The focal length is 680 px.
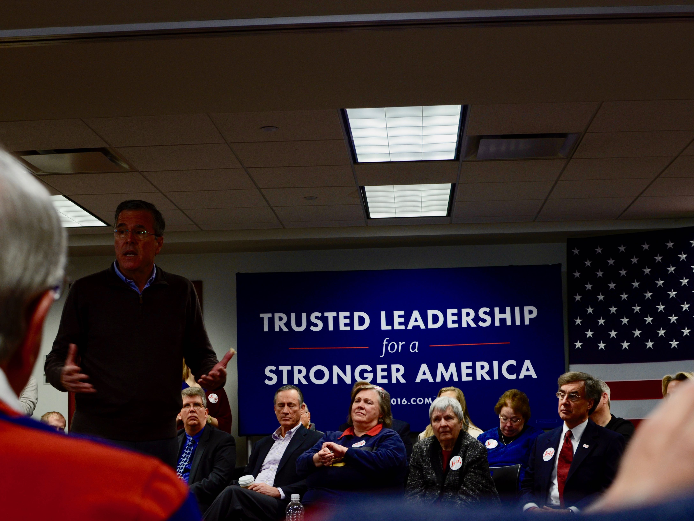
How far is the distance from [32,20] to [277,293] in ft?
14.9

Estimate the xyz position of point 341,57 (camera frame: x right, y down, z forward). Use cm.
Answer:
(-3, -100, 335)

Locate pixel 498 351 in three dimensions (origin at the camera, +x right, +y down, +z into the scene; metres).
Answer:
(1.56, 0.94, 7.03)

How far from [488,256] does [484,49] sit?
4.64 m

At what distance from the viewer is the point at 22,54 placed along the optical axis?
3.23m

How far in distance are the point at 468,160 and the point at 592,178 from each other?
117 cm

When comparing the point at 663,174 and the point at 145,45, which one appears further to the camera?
the point at 663,174

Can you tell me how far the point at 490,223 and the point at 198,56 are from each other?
442 centimetres

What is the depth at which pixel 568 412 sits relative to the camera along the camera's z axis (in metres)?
3.74

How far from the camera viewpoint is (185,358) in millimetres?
2049

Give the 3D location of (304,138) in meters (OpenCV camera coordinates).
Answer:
(-0.29, -0.82, 4.54)

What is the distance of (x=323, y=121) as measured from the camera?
4253 millimetres

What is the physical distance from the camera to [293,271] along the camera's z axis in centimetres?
750

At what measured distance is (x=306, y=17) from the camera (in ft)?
9.97

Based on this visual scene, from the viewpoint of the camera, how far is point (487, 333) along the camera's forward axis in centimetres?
709

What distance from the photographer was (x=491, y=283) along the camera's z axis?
7189mm

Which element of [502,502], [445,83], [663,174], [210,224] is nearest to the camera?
[502,502]

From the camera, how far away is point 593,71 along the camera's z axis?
353 centimetres

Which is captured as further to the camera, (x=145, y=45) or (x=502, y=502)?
(x=145, y=45)

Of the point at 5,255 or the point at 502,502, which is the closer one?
the point at 502,502

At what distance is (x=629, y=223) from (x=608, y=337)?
120cm

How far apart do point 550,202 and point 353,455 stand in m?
3.44

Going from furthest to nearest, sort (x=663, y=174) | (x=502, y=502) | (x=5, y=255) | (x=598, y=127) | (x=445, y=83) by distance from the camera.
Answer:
(x=663, y=174) → (x=598, y=127) → (x=445, y=83) → (x=5, y=255) → (x=502, y=502)
